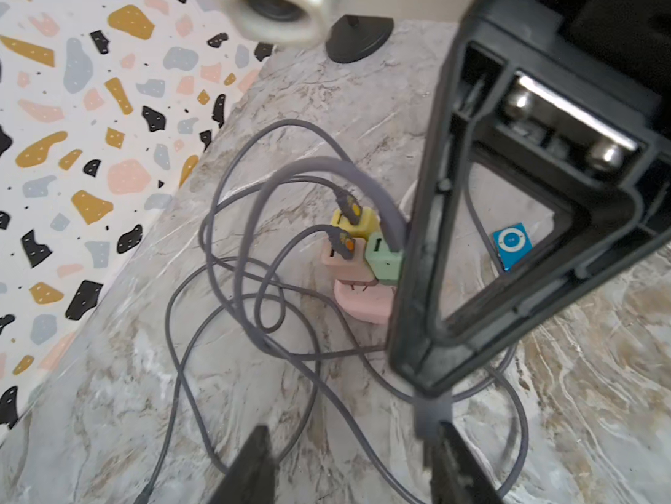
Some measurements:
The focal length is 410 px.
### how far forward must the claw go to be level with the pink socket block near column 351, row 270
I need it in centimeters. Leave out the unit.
23.8

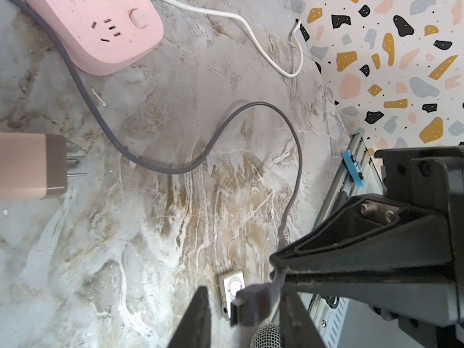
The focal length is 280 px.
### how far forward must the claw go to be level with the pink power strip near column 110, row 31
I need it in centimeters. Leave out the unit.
19.9

